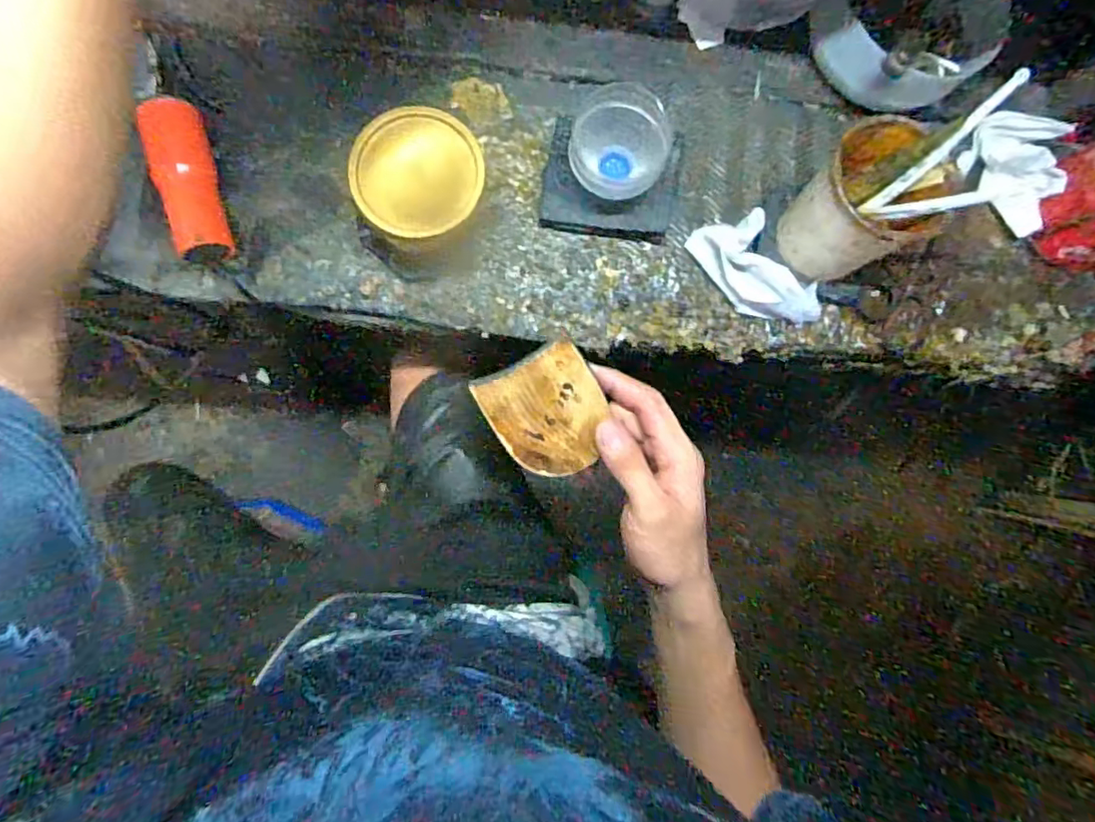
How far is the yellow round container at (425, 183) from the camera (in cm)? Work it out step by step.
Endpoints: (416, 106), (416, 281)
Actual size ≈ 13.9 cm
Size in pixels = 281 − 106 = 175 px
Focal length ≈ 590 px
Distance from the camera = focal length × actual size ÷ size in pixels = 590 × 13.9 ÷ 175 = 46.9 cm
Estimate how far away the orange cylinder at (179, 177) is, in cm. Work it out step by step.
Endpoints: (163, 95), (204, 258)
Actual size ≈ 13.5 cm
Size in pixels = √((204 − 163)² + (258 − 95)²) = 168 px
Distance from the camera = focal length × actual size ÷ size in pixels = 590 × 13.5 ÷ 168 = 47.4 cm
